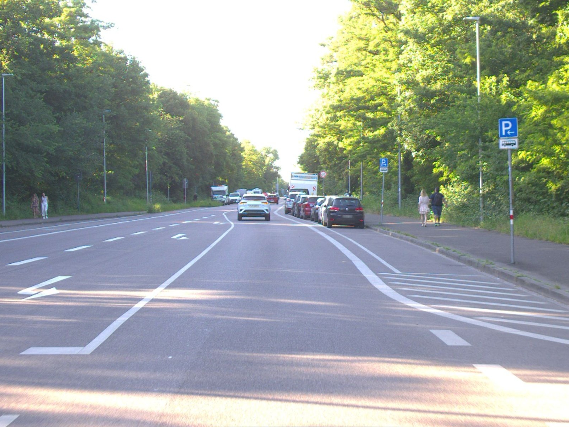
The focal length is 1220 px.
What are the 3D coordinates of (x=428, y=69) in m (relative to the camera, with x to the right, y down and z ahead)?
(8.69, -8.63, 73.21)

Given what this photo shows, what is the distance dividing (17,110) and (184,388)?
6533 centimetres

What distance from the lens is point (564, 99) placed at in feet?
142

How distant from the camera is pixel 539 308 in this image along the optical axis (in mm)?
17381

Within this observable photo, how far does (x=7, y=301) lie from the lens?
55.1 ft

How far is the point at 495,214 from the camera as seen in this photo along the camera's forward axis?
161 feet

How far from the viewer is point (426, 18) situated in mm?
65003

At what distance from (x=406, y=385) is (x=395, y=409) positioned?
124 cm

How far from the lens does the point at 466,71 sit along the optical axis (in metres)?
56.0

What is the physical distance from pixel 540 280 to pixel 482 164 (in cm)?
3152

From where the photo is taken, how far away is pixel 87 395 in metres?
9.19

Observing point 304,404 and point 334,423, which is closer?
point 334,423

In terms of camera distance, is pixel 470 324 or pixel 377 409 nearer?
pixel 377 409

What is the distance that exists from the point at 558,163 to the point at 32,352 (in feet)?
99.5

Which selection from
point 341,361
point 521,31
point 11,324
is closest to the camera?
point 341,361

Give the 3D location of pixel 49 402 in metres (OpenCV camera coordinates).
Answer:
(-1.69, 1.36, 8.82)

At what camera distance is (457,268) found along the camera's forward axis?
27.3 m

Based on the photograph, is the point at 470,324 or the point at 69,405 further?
the point at 470,324

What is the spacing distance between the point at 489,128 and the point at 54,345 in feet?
133

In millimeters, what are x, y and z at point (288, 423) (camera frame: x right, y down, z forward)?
(29, 1408, 8217)

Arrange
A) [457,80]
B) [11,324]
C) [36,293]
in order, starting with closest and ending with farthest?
1. [11,324]
2. [36,293]
3. [457,80]

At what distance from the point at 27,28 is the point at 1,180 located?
978cm

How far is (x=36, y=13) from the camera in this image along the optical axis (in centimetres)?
8012
